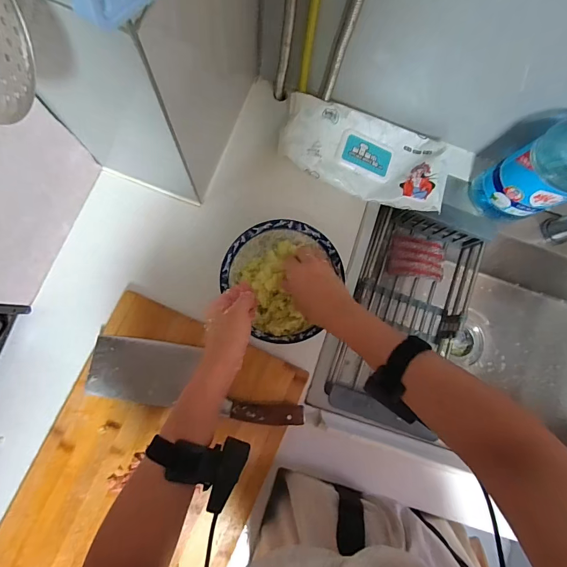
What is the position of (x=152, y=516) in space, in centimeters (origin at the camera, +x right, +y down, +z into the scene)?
(-11.5, 20.6, 31.9)

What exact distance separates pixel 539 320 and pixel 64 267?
961mm

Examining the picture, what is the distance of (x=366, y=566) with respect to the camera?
282mm

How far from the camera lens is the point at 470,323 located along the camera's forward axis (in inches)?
32.04

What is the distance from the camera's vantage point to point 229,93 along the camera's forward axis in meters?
0.623

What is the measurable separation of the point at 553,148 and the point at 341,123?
0.985 ft

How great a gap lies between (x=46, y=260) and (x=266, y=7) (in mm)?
474

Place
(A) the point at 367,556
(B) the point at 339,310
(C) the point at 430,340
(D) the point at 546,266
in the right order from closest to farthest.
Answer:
(A) the point at 367,556 < (B) the point at 339,310 < (C) the point at 430,340 < (D) the point at 546,266

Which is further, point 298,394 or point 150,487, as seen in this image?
point 298,394

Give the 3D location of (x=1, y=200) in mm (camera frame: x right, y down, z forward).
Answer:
(-318, -94, 408)

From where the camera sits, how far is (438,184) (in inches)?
22.59

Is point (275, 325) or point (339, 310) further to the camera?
point (275, 325)

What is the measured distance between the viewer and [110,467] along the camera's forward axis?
20.78 inches

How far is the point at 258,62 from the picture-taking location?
1.924 feet

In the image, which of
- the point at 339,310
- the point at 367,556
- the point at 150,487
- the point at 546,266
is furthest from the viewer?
the point at 546,266

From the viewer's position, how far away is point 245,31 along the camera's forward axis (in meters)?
0.533

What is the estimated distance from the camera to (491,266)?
33.74 inches

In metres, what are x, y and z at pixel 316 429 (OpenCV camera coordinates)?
(0.051, 0.226, 0.560)

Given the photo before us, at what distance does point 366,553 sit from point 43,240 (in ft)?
1.763

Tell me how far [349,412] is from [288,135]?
1.471ft

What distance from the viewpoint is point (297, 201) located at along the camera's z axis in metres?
0.614

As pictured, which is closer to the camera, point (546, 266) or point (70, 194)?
point (70, 194)

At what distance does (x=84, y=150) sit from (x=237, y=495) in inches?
21.21
